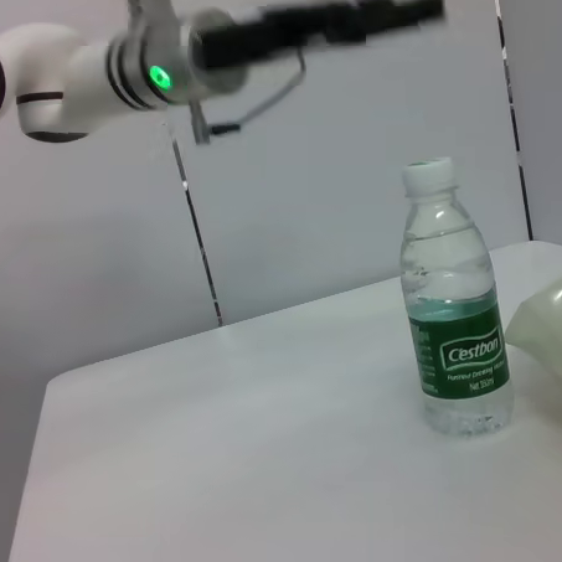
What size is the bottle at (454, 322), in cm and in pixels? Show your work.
Actual span ≈ 17.7 cm
Edge pixels: (428, 162), (473, 435)
Apparent span = √((473 - 428)² + (435 - 162)²) = 277 px
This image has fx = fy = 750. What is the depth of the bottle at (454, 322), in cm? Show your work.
Distance from the camera = focal length · actual span / apparent span = 750 · 17.7 / 277 = 47.9 cm
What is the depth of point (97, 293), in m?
0.839
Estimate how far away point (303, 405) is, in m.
0.594
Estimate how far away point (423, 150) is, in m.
0.909
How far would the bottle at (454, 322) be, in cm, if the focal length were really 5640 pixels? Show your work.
Distance from the camera = focal length · actual span / apparent span = 5640 · 17.7 / 277 = 360.4 cm
